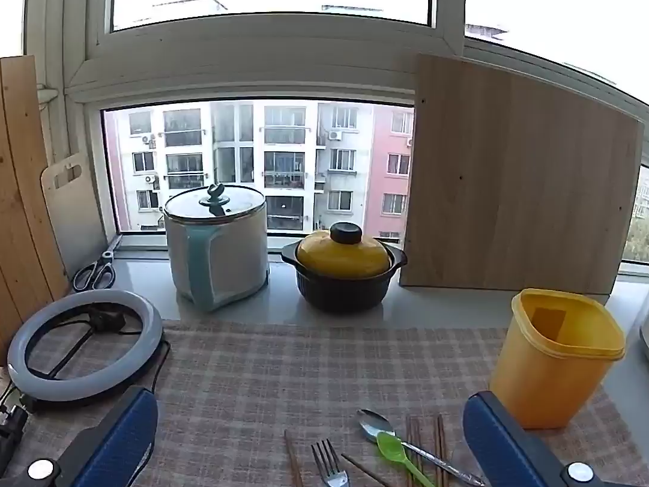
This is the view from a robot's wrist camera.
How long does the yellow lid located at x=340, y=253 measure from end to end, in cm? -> ~14.1cm
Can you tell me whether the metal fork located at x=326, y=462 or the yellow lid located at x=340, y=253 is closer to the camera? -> The metal fork
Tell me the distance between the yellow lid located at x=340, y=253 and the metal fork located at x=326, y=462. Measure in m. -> ~0.306m
